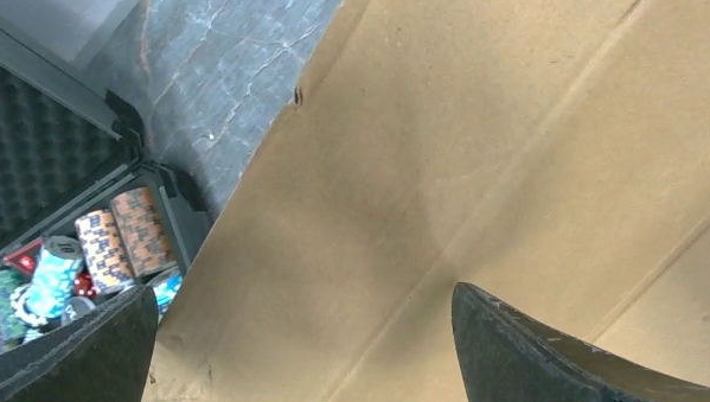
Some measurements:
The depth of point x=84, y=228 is 16.7 in.
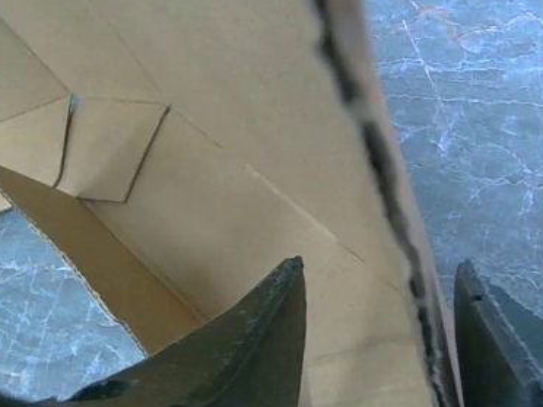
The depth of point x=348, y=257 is 10.1 in.
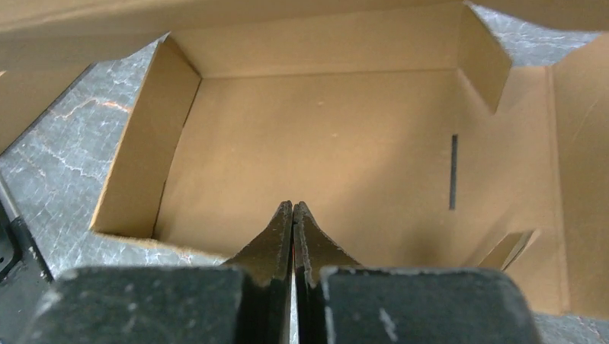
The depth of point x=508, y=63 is 8.3 in.
